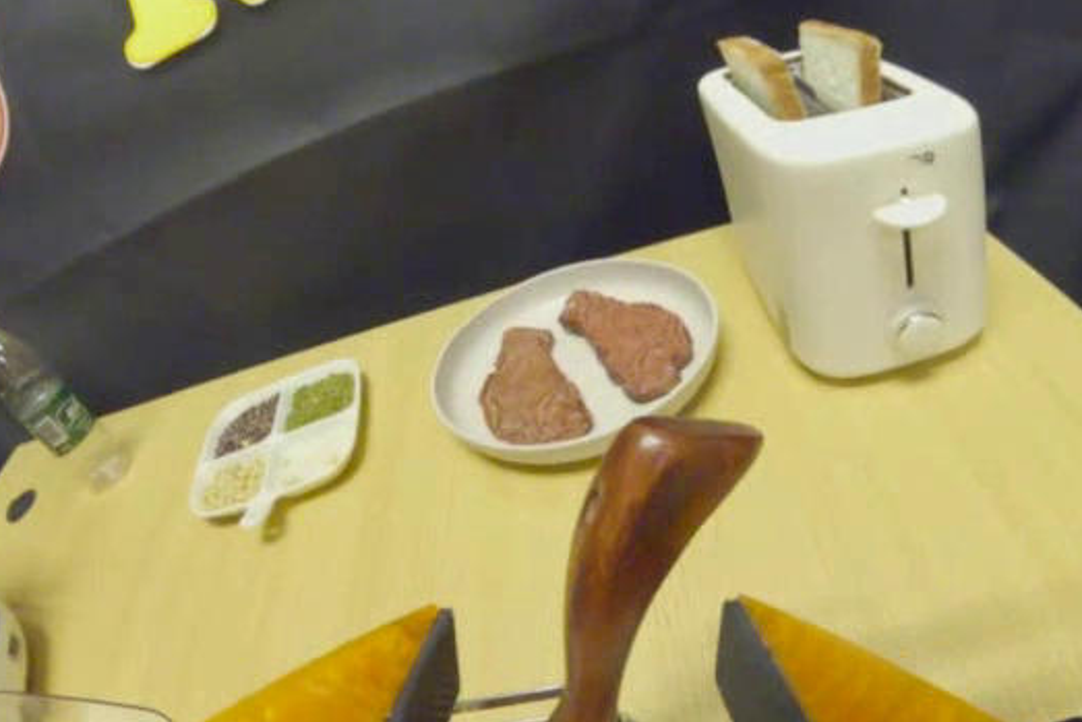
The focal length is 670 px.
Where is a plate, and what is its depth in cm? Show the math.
Position in the image: (656, 284)
Edges: (451, 430), (704, 289)
Apparent size = sqrt((704 - 451)**2 + (430 - 289)**2) = 290 px
Physical size ~ 20.8 cm
Depth = focal length * physical size / apparent size = 670 * 20.8 / 290 = 48.1 cm
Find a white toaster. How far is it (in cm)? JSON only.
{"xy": [849, 181], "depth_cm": 28.1}
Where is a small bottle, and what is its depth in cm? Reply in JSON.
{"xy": [32, 387], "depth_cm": 46.8}
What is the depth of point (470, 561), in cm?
35.6
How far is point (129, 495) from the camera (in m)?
0.52
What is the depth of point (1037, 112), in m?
0.59
